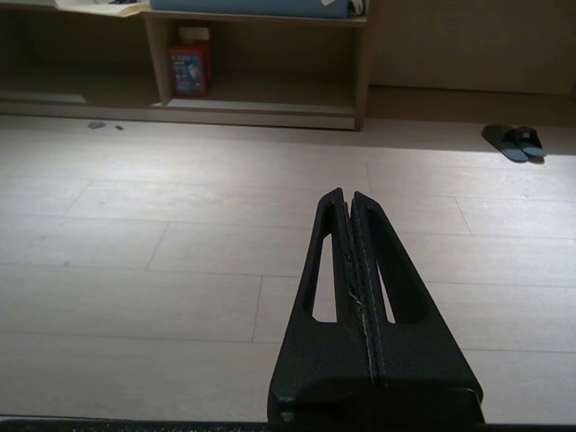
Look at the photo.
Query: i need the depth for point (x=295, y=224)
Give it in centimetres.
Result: 114.4 centimetres or so.
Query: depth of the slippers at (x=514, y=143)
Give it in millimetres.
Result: Estimated at 1505 millimetres.
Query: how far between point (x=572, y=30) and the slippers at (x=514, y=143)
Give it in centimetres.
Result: My estimate is 78.7 centimetres.
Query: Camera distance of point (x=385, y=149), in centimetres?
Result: 149.1 centimetres, roughly.
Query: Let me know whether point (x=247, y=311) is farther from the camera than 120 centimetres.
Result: No
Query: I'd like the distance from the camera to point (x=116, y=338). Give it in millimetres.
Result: Looks like 857 millimetres.
